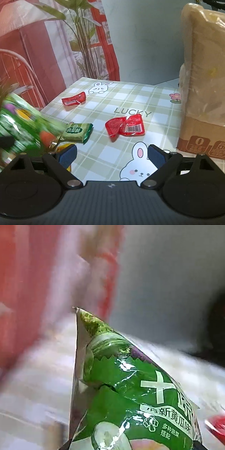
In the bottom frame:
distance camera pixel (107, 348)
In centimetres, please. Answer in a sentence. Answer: It's about 14.5 cm away.
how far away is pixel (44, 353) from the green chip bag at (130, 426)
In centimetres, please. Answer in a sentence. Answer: I'd say 32.5 cm.
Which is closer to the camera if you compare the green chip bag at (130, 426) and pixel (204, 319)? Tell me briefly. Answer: Closer: the green chip bag at (130, 426)
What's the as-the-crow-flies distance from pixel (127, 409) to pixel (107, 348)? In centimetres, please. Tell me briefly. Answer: About 3.9 cm.
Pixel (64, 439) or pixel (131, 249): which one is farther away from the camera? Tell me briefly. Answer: pixel (131, 249)
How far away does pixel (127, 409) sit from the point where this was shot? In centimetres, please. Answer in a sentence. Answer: That's 11.8 cm.
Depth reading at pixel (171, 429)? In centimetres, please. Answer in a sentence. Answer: Its depth is about 11.6 cm.
